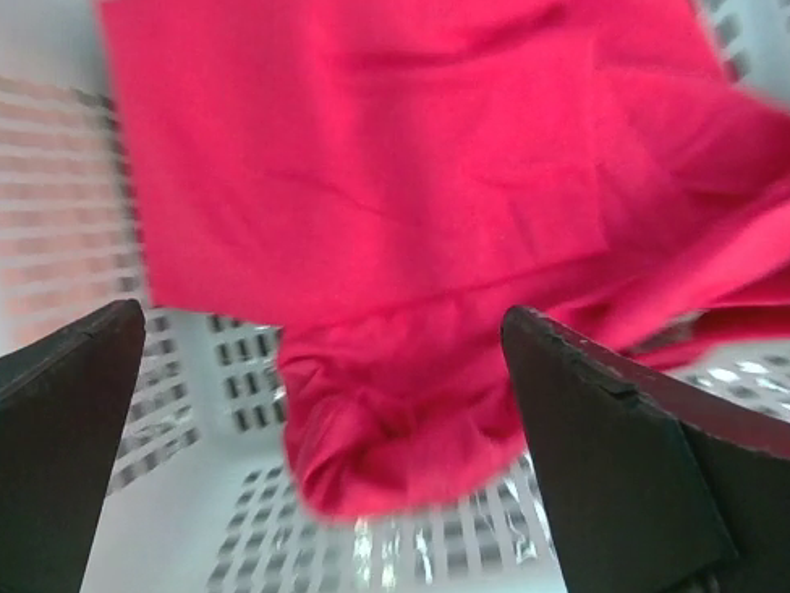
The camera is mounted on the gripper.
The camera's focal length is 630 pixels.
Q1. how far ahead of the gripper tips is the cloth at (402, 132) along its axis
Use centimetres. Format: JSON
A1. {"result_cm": 11.3}

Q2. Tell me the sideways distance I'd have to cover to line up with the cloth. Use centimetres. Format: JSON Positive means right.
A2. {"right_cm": 3.0}

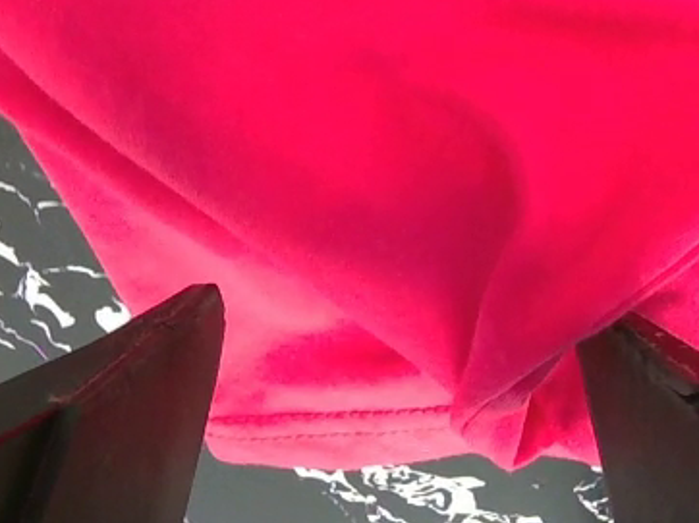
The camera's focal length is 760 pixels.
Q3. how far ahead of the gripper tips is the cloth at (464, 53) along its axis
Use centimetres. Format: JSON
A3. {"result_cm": 2.0}

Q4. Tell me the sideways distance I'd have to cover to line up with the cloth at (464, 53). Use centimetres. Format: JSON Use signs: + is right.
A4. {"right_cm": 1.1}

